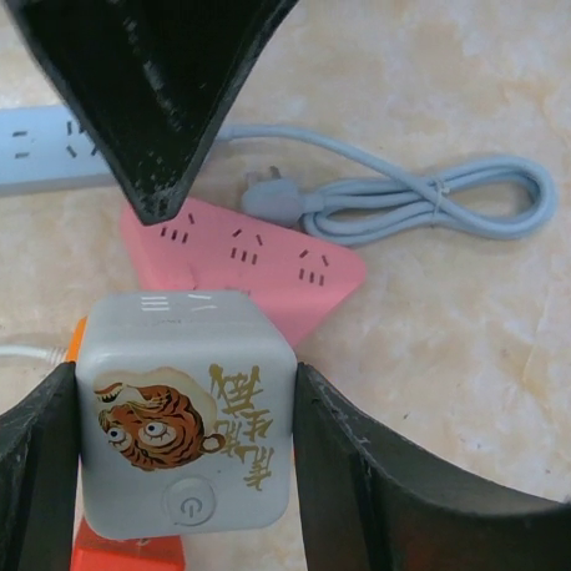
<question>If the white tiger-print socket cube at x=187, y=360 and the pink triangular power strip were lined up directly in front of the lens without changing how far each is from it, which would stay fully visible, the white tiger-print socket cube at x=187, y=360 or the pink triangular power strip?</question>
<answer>the white tiger-print socket cube</answer>
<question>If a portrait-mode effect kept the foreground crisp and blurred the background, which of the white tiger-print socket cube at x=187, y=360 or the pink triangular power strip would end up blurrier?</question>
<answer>the pink triangular power strip</answer>
